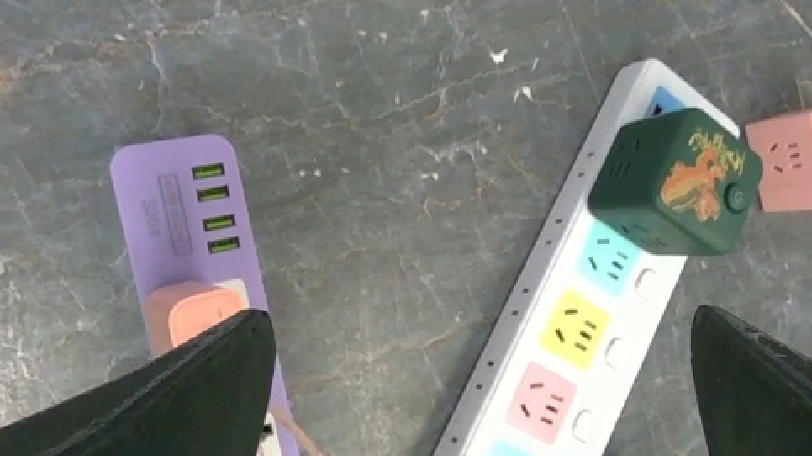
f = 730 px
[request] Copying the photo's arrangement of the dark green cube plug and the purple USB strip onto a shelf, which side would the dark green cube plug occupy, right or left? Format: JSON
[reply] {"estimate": "right"}
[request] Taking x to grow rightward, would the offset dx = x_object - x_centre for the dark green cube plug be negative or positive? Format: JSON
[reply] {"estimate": "positive"}
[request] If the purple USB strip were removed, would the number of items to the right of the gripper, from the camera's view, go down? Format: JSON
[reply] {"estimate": "no"}
